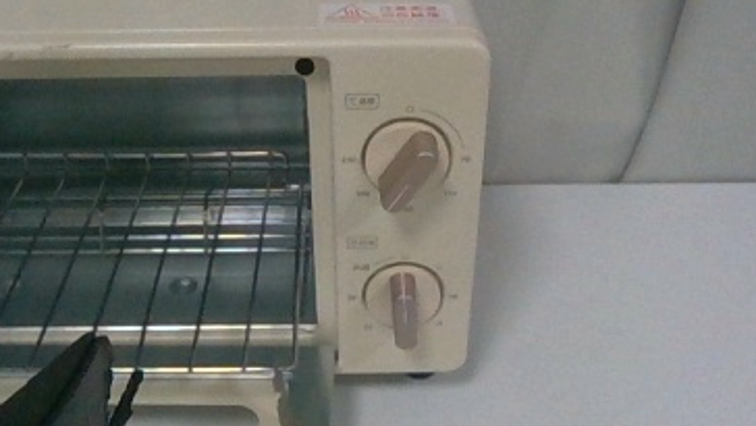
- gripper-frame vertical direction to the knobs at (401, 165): down
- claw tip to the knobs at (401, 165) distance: 9.2 inches
